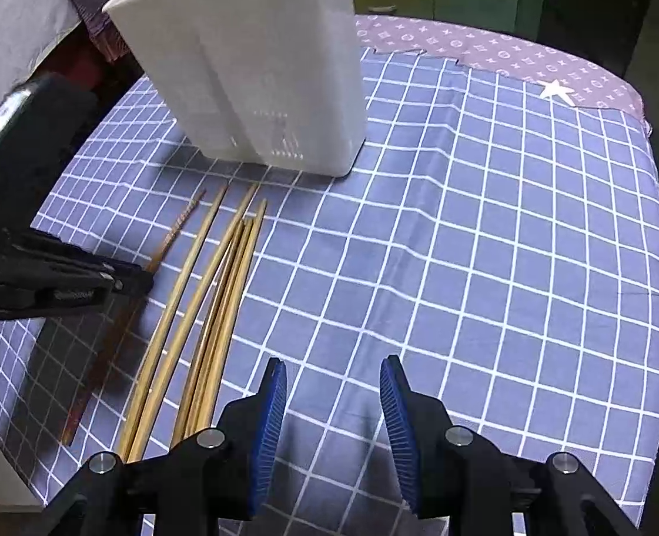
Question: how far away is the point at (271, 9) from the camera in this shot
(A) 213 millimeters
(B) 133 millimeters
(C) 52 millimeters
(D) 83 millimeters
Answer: (B)

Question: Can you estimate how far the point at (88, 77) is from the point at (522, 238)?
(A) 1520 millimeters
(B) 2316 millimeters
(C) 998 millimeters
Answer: (A)

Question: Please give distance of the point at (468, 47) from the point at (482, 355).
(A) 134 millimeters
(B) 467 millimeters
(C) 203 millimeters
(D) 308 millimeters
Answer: (D)

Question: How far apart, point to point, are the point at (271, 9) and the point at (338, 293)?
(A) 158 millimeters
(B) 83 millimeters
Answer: (A)

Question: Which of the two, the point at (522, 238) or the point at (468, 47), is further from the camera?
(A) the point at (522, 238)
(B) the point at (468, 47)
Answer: (B)

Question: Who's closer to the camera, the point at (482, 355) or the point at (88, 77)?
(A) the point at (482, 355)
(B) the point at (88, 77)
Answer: (A)

